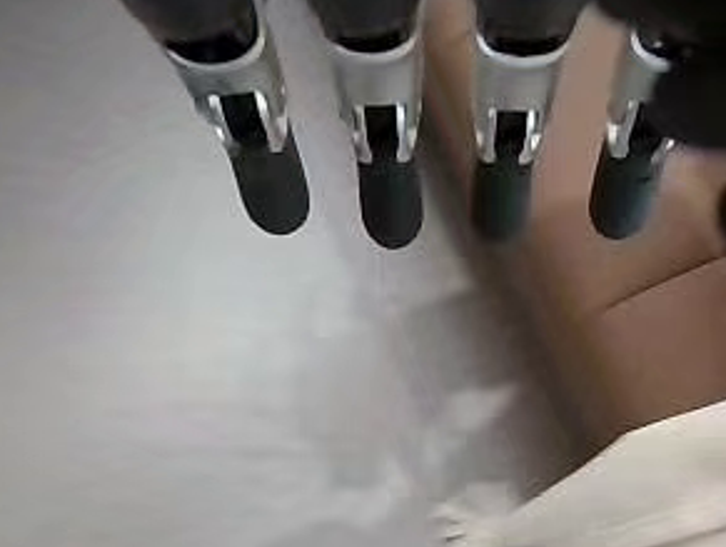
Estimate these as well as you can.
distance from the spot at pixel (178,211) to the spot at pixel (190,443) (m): 0.226
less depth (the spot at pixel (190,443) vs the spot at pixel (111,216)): spot at pixel (190,443)
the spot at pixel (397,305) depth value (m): 0.699
